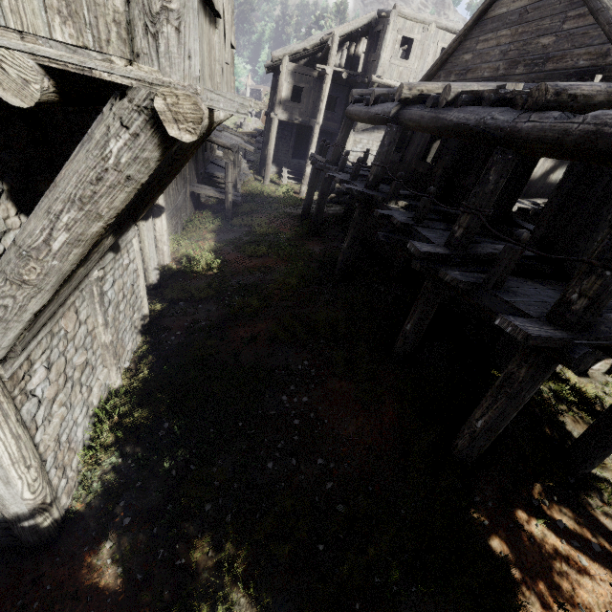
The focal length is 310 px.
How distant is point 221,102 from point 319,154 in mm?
14002

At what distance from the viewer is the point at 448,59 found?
10.2 meters

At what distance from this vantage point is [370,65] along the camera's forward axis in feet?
57.9

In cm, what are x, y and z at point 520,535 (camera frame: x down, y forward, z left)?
(343, 459, -322)

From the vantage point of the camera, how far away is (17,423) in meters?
3.59

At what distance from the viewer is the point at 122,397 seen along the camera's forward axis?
630 cm

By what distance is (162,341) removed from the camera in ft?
26.5

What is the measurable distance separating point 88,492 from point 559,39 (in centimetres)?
1275

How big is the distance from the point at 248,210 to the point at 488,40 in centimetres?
1260

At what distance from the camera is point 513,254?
177 inches

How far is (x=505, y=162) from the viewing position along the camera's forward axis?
503 centimetres

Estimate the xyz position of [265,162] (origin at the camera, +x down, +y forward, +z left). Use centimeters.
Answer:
(-1147, 2439, 324)

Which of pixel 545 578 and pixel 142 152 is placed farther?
pixel 545 578

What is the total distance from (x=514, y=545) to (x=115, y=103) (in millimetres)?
6919

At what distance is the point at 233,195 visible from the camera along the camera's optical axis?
16.7 meters

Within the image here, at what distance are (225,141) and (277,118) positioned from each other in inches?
328

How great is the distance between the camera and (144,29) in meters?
1.87

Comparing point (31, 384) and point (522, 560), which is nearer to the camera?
point (31, 384)

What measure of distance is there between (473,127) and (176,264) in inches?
421

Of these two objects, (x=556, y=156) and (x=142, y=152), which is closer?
(x=142, y=152)

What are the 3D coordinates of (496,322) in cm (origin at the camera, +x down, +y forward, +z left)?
(21, 384, -239)

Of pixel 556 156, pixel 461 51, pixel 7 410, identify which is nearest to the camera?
pixel 7 410

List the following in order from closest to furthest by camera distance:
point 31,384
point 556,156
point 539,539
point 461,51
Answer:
point 31,384 < point 556,156 < point 539,539 < point 461,51
